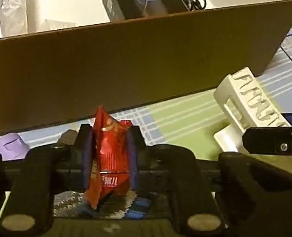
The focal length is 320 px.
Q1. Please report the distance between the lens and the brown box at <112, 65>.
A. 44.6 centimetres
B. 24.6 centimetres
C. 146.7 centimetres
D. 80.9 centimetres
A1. B. 24.6 centimetres

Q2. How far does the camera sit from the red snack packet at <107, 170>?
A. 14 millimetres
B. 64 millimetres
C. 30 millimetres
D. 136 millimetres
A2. D. 136 millimetres

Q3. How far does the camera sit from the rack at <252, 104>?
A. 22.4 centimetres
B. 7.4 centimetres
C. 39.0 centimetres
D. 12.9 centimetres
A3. A. 22.4 centimetres

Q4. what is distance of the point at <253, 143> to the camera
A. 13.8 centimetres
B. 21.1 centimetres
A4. B. 21.1 centimetres

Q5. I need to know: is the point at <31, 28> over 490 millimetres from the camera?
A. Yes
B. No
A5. B. No

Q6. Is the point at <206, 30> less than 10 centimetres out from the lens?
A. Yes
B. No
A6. B. No

